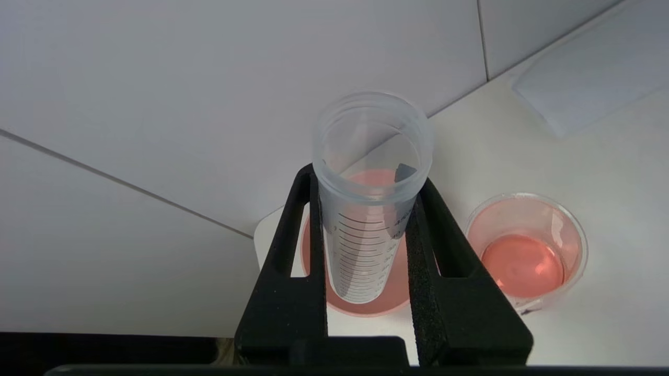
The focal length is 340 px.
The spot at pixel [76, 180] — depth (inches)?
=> Depth: 12.9 inches.
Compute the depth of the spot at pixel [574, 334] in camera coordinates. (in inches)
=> That's 11.6 inches.
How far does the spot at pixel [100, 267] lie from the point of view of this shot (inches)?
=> Around 18.1 inches.
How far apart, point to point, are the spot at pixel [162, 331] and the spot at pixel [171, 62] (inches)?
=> Around 26.9 inches.
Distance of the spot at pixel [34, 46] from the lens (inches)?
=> Roughly 9.2 inches from the viewpoint.
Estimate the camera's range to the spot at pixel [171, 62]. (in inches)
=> I'd say 10.8 inches.
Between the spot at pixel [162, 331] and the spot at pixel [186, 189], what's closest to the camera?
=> The spot at pixel [186, 189] sits closer.
